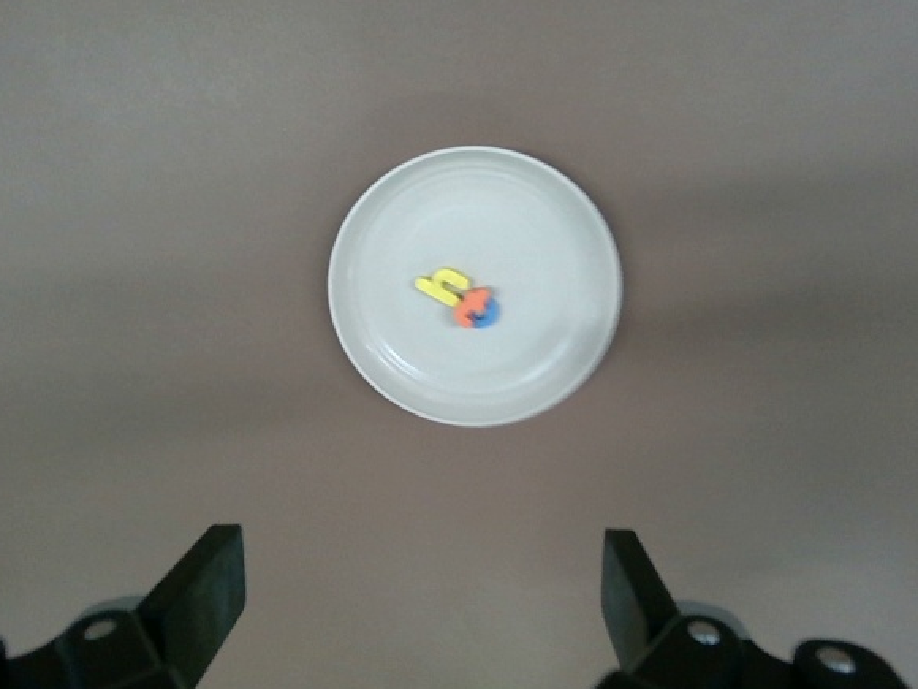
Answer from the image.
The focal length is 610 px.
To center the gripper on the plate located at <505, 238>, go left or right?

right

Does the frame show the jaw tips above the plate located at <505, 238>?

no

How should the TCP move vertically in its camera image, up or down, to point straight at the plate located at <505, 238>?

up

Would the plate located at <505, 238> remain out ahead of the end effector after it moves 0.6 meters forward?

no

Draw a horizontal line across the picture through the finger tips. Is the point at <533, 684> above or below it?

below

